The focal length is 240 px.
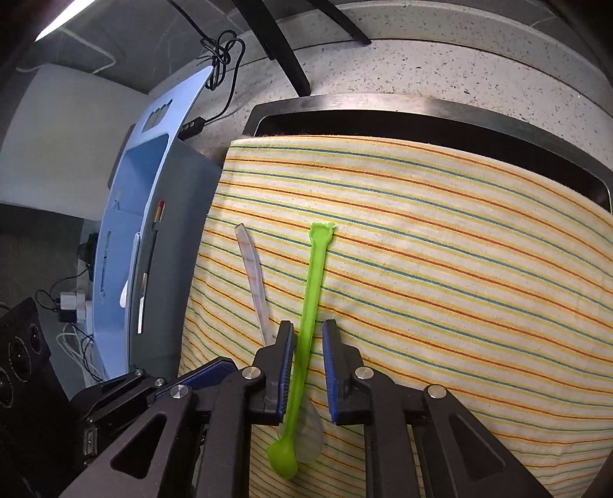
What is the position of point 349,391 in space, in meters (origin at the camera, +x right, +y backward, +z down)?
(0.014, -0.072, 0.043)

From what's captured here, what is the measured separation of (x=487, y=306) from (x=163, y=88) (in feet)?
1.816

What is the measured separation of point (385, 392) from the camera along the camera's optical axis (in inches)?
2.61

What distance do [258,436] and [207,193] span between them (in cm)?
19.0

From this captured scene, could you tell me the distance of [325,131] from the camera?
170 mm

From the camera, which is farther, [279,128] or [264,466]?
[279,128]

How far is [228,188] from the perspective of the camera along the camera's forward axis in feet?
0.514

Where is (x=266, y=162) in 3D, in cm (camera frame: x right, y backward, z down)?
(-2.8, -14.4, -6.8)

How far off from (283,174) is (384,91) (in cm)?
11.9

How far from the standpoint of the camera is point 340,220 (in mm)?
121

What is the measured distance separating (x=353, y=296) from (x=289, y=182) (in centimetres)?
7.7

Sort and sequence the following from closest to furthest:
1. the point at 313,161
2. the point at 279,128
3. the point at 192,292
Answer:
the point at 313,161 < the point at 192,292 < the point at 279,128

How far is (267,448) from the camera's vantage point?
0.398ft

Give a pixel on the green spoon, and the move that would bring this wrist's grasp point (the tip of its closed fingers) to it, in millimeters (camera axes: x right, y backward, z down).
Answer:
(312, 291), offset (1, 6, -23)

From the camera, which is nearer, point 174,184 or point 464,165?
point 464,165

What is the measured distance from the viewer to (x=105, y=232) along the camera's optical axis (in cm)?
21.7

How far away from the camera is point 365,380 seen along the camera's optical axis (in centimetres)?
7.3

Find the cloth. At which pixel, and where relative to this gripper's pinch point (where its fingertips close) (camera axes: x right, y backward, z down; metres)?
[441,268], offset (0.060, 0.032, -0.035)

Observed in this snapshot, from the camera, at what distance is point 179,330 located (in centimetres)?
18.5
